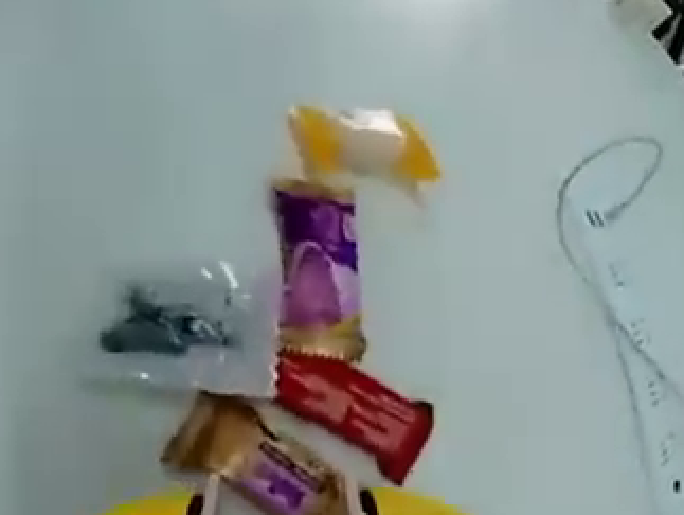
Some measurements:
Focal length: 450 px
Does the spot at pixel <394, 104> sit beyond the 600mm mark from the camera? No.
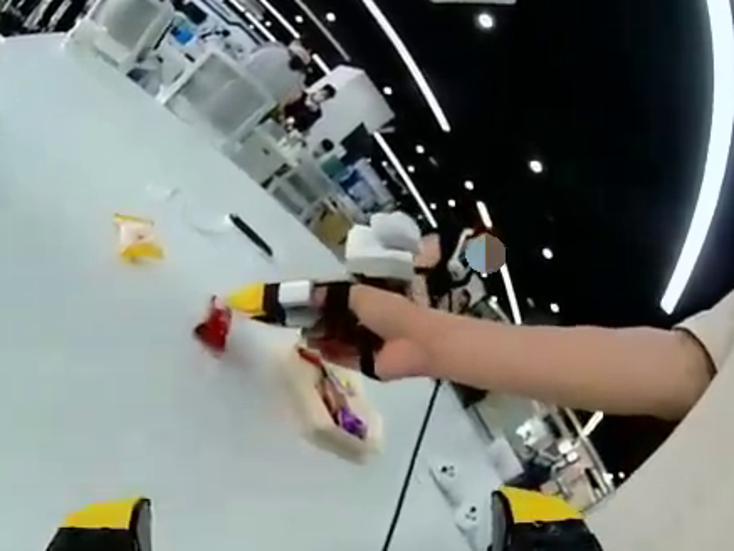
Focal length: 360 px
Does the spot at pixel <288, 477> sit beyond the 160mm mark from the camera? Yes.
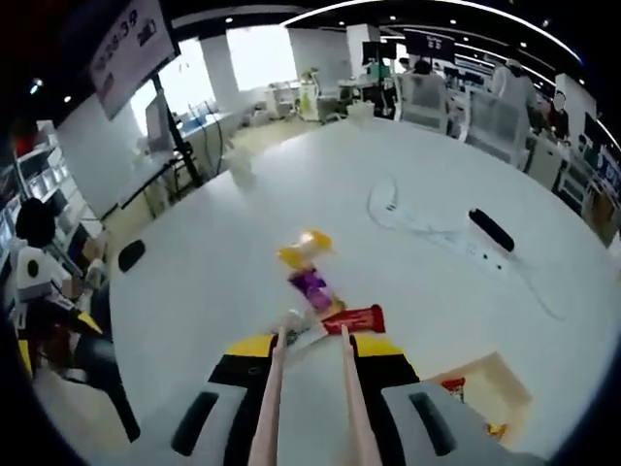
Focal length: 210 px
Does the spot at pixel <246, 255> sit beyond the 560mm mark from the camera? No.
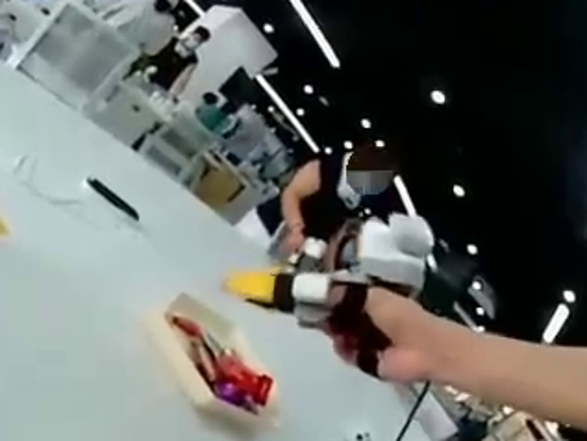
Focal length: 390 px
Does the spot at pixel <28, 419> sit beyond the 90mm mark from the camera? Yes.
